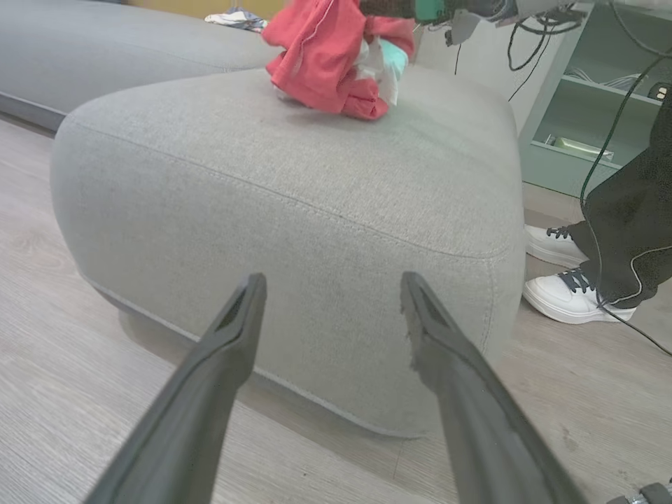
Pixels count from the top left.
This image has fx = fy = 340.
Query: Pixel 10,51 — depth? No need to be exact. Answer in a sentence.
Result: Pixel 10,51 has a depth from the camera of 93cm.
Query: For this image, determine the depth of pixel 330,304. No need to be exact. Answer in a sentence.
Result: The depth of pixel 330,304 is 31cm.
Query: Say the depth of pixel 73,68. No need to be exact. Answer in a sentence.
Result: Judging by eye, pixel 73,68 is 87cm from the camera.
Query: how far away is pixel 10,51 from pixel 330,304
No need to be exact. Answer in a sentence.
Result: The distance from pixel 330,304 to pixel 10,51 is 128cm.
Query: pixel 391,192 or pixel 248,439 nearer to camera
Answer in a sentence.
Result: Of the two, pixel 391,192 and pixel 248,439, the one nearest the camera is pixel 391,192.
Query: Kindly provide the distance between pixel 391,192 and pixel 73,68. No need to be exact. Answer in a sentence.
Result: Pixel 73,68 lies at a distance from pixel 391,192 of about 103cm.
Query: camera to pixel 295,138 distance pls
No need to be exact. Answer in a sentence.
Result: From where the picture was taken, pixel 295,138 is about 34cm away.
